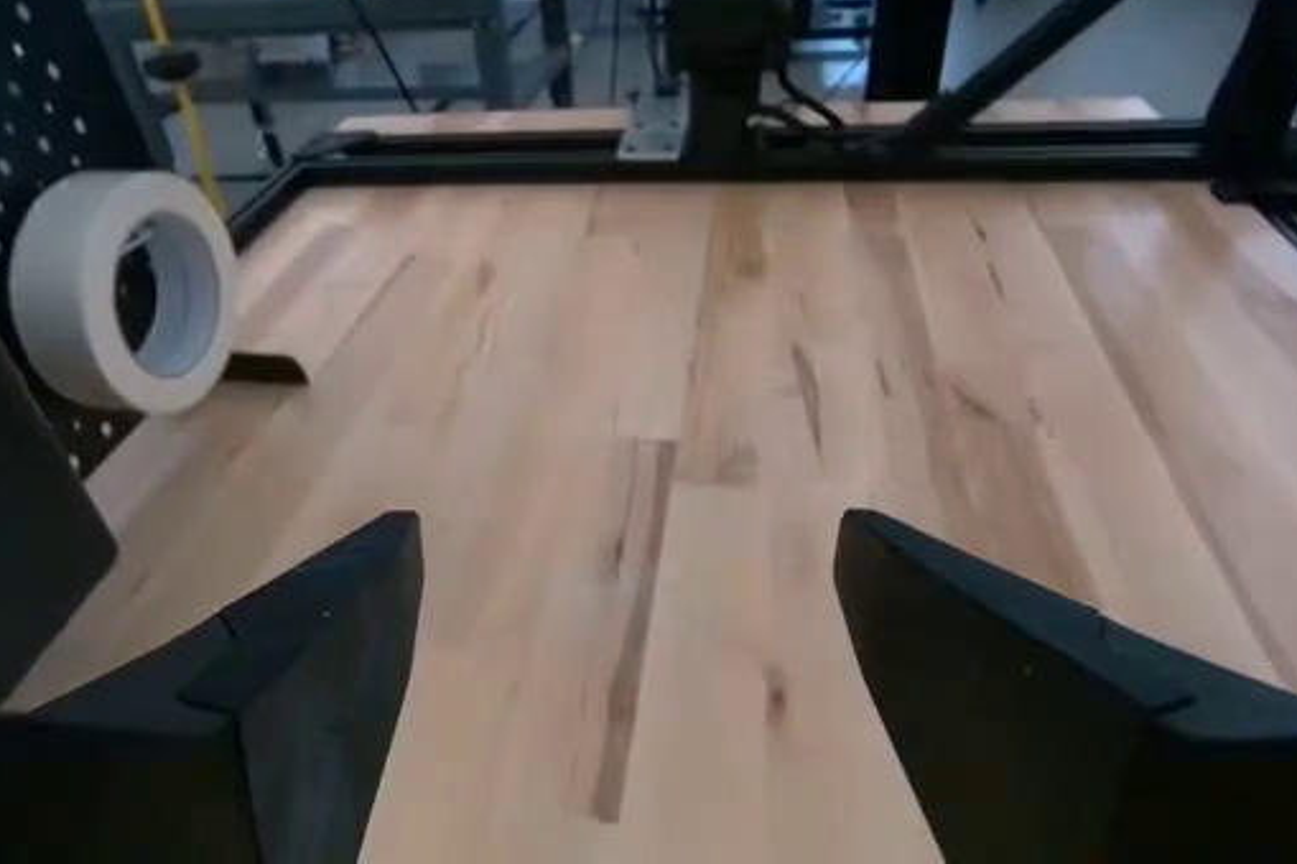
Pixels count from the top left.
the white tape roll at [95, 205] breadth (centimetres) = 10
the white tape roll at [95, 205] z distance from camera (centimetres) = 35
